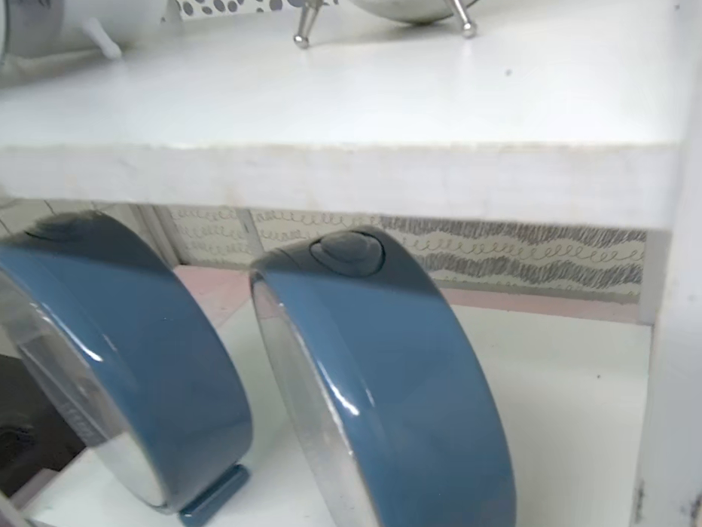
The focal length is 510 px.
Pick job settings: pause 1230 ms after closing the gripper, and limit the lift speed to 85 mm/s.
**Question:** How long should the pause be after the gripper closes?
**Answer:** 1230 ms

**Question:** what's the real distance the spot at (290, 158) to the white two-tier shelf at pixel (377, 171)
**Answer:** 0.6 in

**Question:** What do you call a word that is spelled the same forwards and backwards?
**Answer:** A palindrome

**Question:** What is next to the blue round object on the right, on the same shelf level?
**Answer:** Another blue round object

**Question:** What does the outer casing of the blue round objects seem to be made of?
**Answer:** Glossy plastic or painted metal

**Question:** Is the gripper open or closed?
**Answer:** I can't tell, because no gripper fingers are clearly visible in the photo.

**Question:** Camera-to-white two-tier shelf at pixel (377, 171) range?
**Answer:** 3.2 in

